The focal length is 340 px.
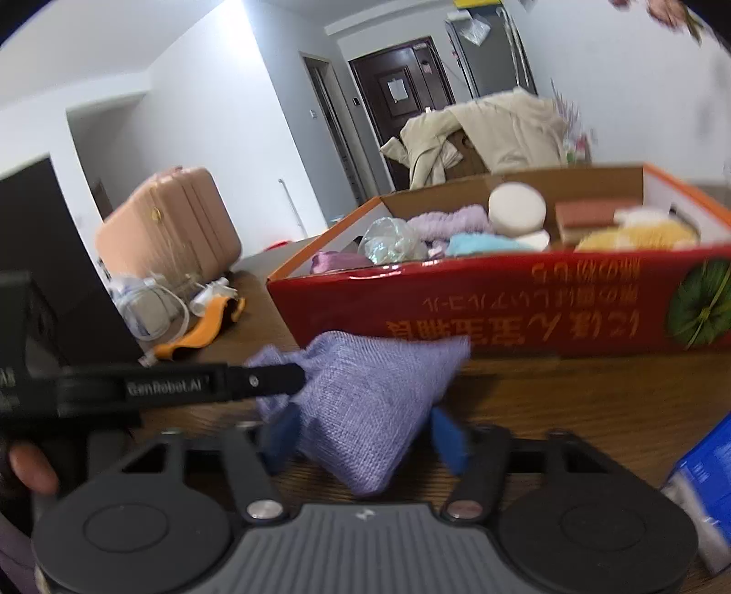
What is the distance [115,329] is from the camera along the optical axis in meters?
0.341

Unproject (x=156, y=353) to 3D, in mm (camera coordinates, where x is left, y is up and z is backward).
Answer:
(270, -31, -377)

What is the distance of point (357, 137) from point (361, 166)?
0.366 m

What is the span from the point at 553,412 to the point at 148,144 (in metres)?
3.990

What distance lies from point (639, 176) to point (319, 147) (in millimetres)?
3048

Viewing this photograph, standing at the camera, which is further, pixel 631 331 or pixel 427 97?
pixel 427 97

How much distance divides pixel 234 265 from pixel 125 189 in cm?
380.4

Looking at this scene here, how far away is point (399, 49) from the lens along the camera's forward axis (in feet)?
10.780

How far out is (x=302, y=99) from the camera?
2543mm

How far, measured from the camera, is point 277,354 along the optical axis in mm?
216

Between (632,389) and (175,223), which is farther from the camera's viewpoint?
(175,223)

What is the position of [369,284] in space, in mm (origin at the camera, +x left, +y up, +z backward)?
(-1, 26, -197)

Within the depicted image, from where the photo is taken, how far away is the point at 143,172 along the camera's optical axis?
2854mm

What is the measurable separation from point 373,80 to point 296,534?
492.5 cm

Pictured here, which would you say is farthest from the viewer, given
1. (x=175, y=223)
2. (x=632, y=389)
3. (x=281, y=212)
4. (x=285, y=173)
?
(x=281, y=212)

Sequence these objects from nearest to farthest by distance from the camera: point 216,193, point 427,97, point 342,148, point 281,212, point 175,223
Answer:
point 175,223
point 216,193
point 281,212
point 342,148
point 427,97

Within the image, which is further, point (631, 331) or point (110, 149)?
point (110, 149)

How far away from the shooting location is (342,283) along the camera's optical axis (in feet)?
0.671

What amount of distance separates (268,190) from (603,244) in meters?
2.945

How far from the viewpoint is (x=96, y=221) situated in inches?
79.05

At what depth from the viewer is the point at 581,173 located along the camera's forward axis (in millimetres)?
277

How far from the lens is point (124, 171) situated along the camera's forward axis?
9.500ft

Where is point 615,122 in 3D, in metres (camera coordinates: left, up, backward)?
(-1.008, 0.844, -0.905)
